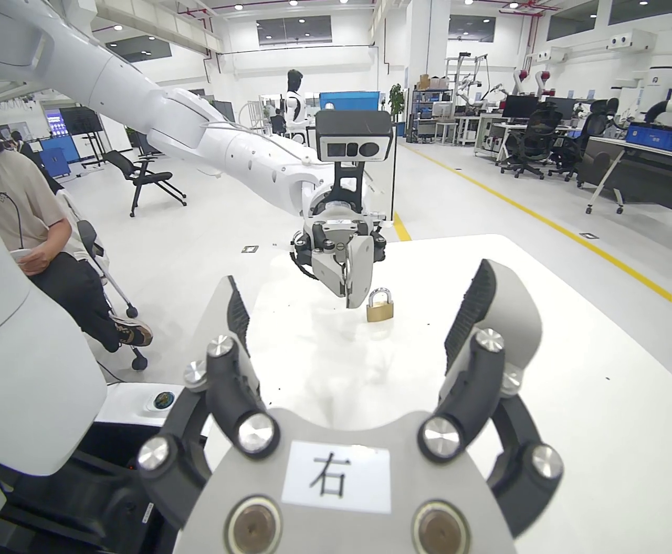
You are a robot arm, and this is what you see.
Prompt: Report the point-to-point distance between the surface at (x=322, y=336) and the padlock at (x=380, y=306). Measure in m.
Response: 0.10 meters

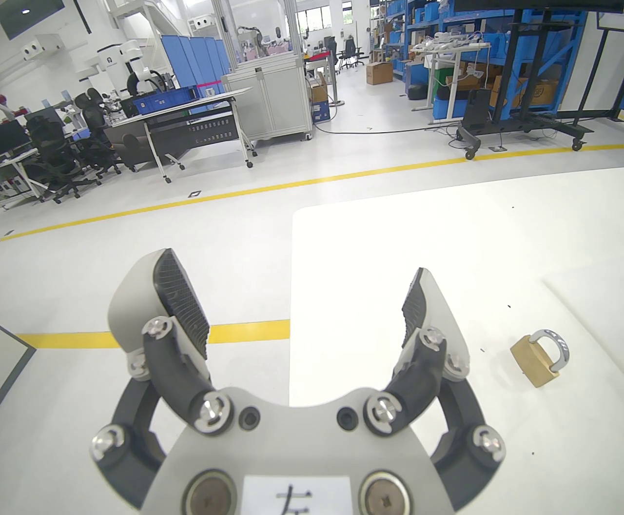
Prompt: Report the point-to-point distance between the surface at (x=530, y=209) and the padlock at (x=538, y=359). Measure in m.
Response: 0.32 meters

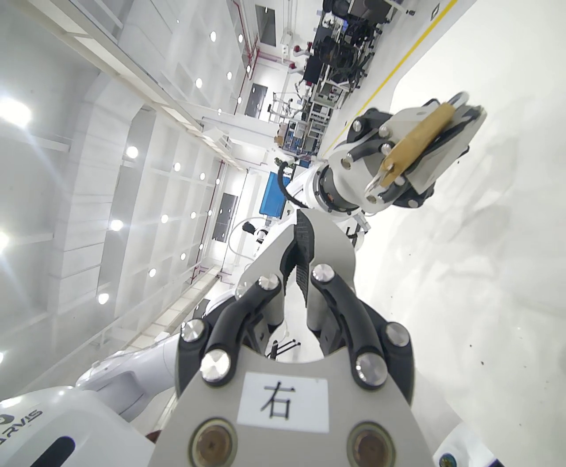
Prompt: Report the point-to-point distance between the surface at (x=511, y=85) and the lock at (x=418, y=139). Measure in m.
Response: 0.26 meters

